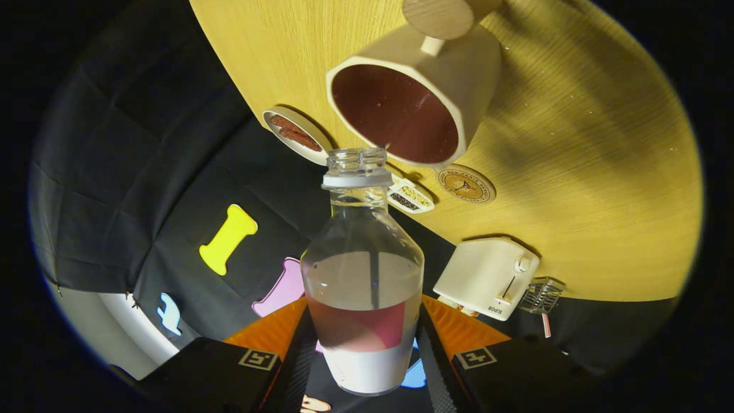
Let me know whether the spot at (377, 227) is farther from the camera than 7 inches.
no

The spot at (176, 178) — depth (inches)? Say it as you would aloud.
twenty-eight inches

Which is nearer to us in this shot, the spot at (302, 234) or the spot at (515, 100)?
the spot at (515, 100)

